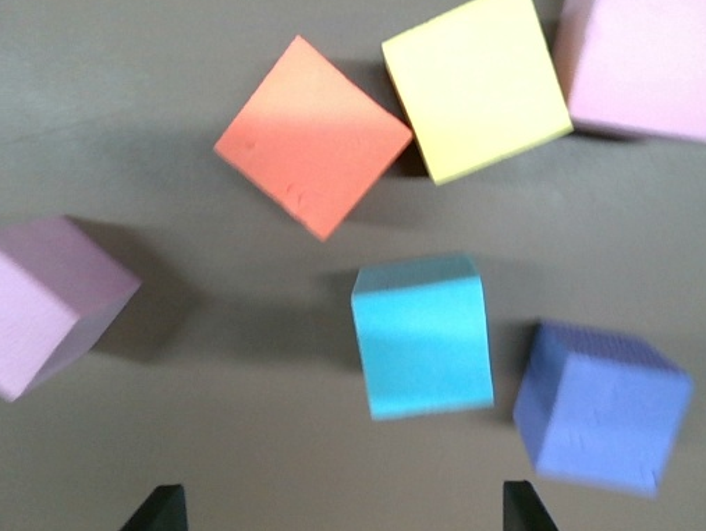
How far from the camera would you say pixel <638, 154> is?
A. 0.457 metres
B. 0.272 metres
B
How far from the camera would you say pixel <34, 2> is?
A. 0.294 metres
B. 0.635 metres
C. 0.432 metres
A
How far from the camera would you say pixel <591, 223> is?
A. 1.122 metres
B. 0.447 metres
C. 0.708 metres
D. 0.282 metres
D
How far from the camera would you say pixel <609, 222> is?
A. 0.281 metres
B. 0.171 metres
A
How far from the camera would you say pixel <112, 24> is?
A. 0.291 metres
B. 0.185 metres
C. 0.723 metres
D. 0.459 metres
A
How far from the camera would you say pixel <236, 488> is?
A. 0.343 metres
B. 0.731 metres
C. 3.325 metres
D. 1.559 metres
A
